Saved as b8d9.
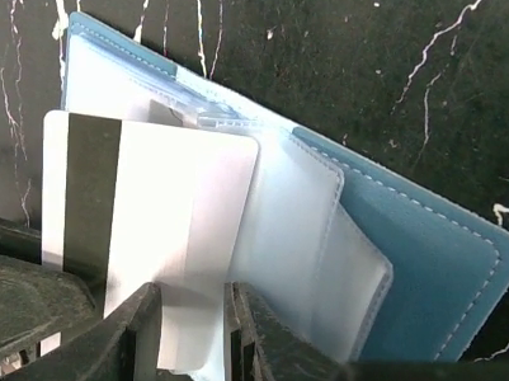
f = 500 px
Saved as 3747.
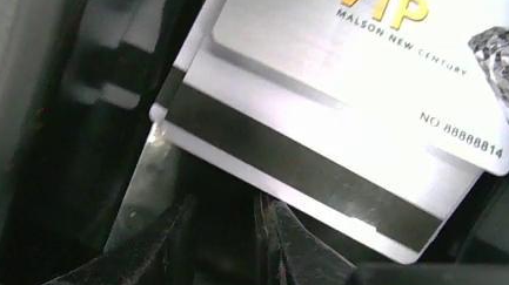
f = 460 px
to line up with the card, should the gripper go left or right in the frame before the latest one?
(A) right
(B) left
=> (B) left
